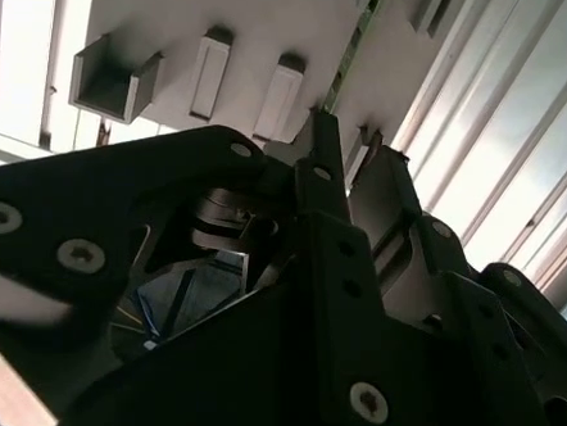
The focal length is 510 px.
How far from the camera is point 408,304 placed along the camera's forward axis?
111 millimetres

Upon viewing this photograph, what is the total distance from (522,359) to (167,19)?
0.29 meters

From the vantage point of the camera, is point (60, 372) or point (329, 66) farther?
point (329, 66)

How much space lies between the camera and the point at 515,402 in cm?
7.6

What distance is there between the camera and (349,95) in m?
0.32

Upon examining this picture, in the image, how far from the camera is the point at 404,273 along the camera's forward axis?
0.12 meters

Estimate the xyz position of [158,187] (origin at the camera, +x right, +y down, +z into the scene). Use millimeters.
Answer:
(-23, -5, 94)

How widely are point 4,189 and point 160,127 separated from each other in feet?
0.94

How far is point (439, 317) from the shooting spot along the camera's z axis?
0.10 meters

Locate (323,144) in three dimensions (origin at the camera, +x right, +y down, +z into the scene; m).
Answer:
(0.011, -0.018, 0.133)

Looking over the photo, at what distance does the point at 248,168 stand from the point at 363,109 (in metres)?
0.23

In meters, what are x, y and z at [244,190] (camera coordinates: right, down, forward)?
(-0.008, -0.005, 0.109)

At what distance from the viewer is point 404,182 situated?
14.0 cm

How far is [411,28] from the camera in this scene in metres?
0.29

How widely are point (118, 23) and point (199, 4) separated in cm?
5.3

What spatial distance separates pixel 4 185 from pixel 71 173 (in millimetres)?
11

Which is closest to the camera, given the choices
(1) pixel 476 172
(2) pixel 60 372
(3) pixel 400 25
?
(2) pixel 60 372

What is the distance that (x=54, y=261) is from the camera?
72 millimetres

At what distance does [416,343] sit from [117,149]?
0.07 meters

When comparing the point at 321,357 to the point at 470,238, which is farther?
the point at 470,238

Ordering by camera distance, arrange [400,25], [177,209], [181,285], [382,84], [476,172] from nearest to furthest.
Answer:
[177,209], [400,25], [382,84], [476,172], [181,285]

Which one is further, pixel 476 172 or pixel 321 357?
pixel 476 172

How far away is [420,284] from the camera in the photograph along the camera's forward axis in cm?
10.9
